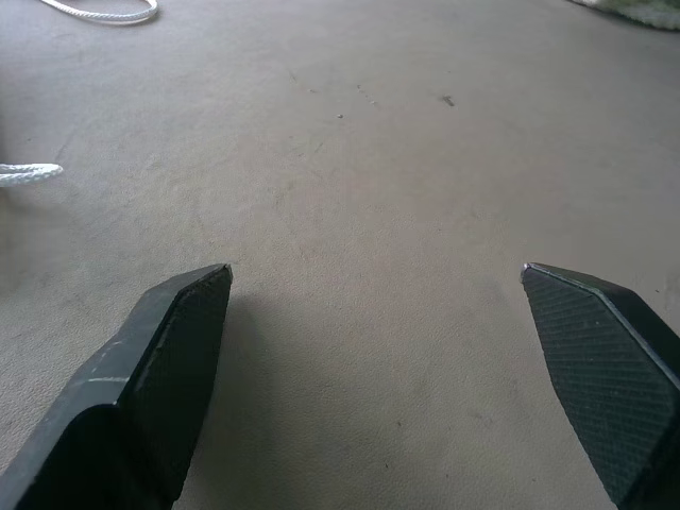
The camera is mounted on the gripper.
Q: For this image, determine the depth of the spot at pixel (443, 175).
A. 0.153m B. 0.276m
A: A. 0.153m
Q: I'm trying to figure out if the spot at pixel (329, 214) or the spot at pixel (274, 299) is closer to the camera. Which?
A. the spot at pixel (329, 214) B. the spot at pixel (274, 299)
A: B. the spot at pixel (274, 299)
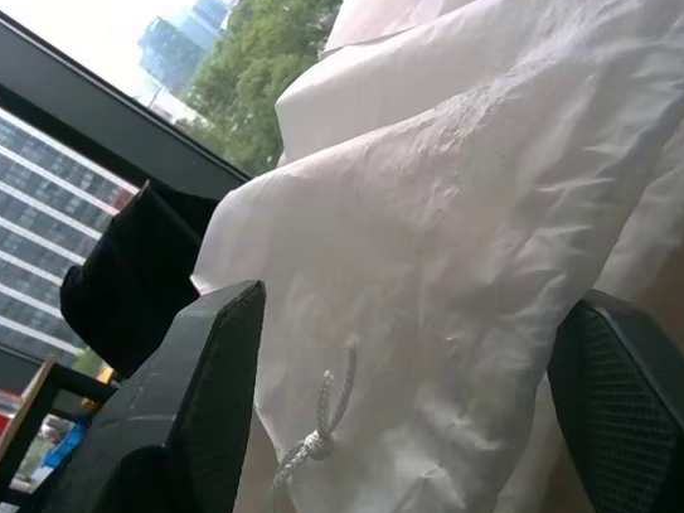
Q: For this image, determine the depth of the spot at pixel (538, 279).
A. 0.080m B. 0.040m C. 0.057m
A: A. 0.080m
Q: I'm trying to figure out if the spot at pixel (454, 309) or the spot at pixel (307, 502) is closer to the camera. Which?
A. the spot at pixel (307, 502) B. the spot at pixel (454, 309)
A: B. the spot at pixel (454, 309)
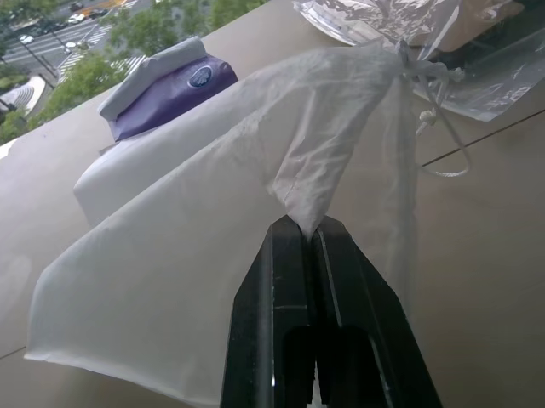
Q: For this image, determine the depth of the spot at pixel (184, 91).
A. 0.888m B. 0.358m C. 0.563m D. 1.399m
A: B. 0.358m
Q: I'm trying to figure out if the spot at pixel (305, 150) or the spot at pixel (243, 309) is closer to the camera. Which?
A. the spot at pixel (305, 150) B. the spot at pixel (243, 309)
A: B. the spot at pixel (243, 309)
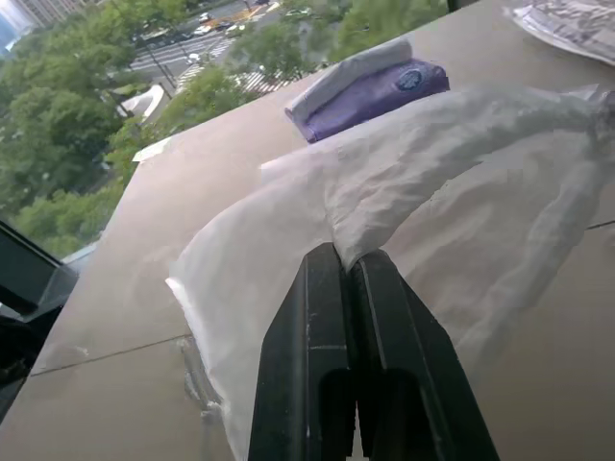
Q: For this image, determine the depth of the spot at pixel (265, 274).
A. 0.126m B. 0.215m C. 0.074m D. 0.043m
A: A. 0.126m
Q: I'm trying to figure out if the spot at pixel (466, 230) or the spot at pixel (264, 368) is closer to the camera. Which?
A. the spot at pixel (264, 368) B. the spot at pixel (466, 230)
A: A. the spot at pixel (264, 368)
